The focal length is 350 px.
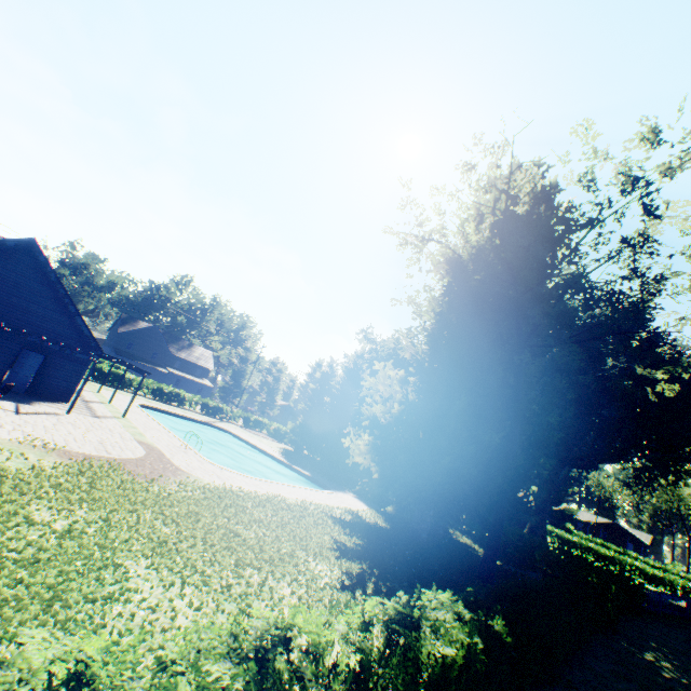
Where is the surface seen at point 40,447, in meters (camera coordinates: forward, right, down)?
(11.73, -10.36, 3.47)

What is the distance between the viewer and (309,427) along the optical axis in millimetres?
41750

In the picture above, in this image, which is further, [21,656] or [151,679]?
[151,679]

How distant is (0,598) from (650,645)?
23.4 metres

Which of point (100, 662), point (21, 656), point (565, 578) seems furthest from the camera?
point (565, 578)

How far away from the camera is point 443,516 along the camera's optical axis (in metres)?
15.7

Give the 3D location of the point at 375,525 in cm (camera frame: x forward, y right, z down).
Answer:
(1803, 155, 938)

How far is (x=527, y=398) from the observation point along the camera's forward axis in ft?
61.4

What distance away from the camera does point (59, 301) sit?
19.7 meters

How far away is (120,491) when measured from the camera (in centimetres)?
1040

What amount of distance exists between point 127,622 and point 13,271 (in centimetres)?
2080

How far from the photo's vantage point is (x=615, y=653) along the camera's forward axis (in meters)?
12.6

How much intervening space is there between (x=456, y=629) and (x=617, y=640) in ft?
49.7

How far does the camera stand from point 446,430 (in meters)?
16.3

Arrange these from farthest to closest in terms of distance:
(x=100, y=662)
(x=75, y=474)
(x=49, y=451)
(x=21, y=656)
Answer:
1. (x=49, y=451)
2. (x=75, y=474)
3. (x=100, y=662)
4. (x=21, y=656)

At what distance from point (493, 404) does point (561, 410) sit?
25.6m

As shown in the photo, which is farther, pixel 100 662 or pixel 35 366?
pixel 35 366

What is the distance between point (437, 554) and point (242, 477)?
10.5 metres

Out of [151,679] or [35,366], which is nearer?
[151,679]

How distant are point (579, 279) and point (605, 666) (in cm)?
1307

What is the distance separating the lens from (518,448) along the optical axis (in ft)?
65.7

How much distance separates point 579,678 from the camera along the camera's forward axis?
952cm

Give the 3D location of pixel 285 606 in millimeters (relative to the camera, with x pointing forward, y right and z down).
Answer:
(7691, -1334, 5805)
